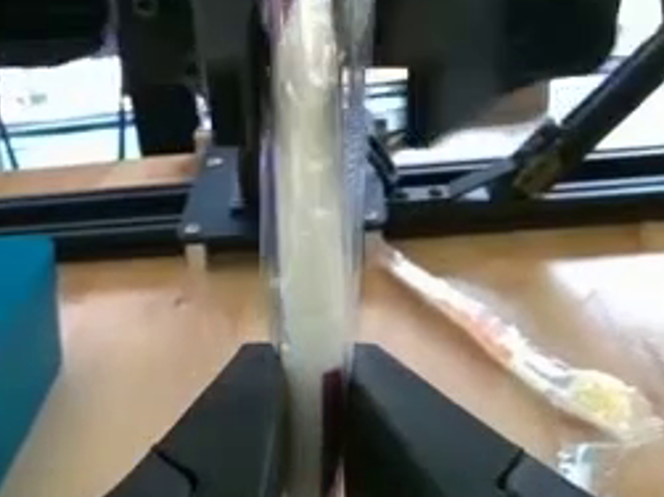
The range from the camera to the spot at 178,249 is 0.543 m.
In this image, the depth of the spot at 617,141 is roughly 0.588 m.
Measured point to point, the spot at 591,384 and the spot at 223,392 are 0.334 m apart.
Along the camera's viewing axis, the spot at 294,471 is 0.094 m out.
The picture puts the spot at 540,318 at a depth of 0.451 m.
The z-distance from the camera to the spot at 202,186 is 0.574 m.
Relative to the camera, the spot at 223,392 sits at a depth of 0.089 m.
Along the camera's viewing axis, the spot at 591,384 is 0.395 m out.
